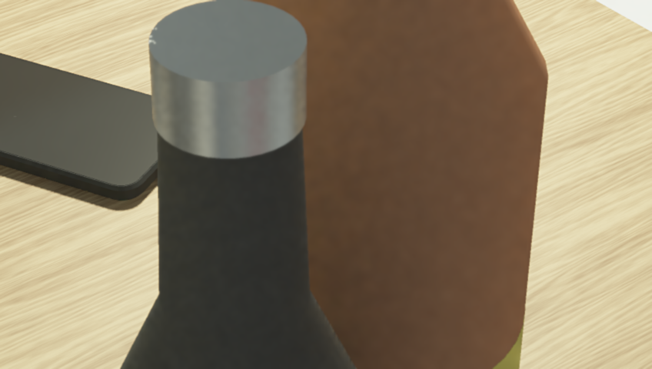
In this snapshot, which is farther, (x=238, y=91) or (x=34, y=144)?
(x=34, y=144)

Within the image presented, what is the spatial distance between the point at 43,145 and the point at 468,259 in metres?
0.41

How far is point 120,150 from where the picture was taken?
810 millimetres

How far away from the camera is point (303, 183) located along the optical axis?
0.35 metres

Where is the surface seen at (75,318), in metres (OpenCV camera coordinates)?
(-0.104, 0.056, 0.726)

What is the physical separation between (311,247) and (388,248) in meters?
0.02

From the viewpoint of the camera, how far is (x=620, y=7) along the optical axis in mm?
2769

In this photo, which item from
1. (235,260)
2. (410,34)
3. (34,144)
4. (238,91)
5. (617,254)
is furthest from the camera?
(34,144)

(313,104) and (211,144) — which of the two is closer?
(211,144)

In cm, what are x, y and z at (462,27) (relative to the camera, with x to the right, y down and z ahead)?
(3.3, -3.8, 41.8)

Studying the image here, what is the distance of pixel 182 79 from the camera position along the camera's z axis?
322mm

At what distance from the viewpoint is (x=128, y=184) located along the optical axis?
78.9cm

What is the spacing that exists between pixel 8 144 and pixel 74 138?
0.101ft

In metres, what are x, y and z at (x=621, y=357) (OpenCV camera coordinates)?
(0.120, 0.070, 0.710)

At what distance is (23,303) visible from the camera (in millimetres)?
734

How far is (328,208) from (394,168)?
0.067 feet

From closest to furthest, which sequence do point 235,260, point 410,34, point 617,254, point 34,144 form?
point 235,260, point 410,34, point 617,254, point 34,144

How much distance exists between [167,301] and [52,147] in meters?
0.46

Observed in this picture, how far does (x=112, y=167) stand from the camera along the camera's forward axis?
2.622 ft

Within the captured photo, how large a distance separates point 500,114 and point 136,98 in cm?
44.1

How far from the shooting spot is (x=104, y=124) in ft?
2.71

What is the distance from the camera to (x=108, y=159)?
80.4 centimetres

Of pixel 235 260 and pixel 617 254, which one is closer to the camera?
pixel 235 260
